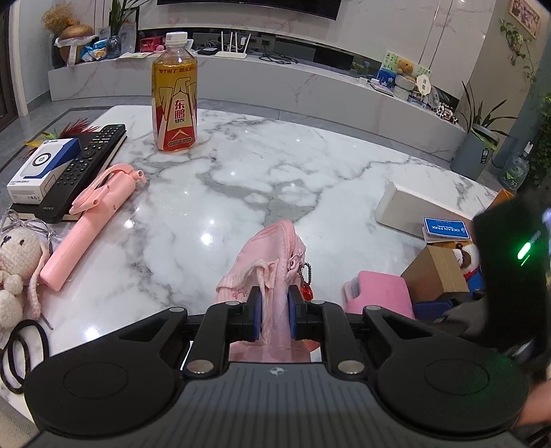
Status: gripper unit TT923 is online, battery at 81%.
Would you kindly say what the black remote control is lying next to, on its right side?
A long pink object

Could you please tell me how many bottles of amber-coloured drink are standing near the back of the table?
There is one bottle.

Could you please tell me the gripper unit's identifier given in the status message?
TT923

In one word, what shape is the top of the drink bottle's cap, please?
Round

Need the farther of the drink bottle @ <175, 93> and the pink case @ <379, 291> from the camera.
The drink bottle

